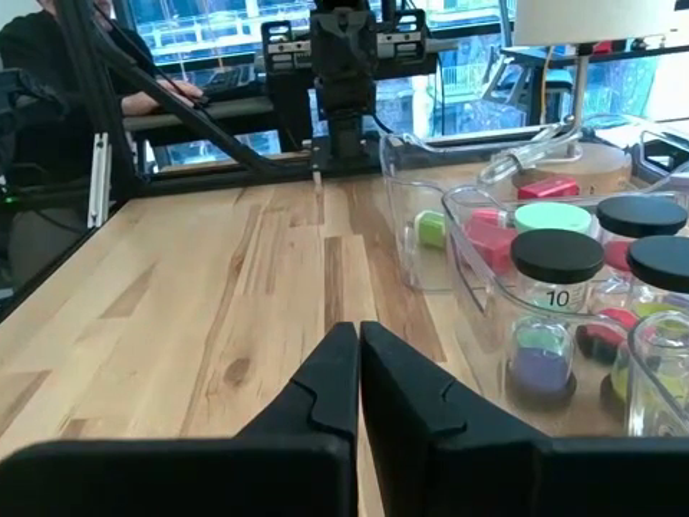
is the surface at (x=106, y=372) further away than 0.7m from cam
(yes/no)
No
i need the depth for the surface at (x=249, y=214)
61.8cm
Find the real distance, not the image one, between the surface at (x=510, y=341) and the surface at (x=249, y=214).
42.8cm
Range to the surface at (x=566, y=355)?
27.0cm
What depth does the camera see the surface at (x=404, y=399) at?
7.0cm
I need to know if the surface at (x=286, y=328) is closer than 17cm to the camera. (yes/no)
No
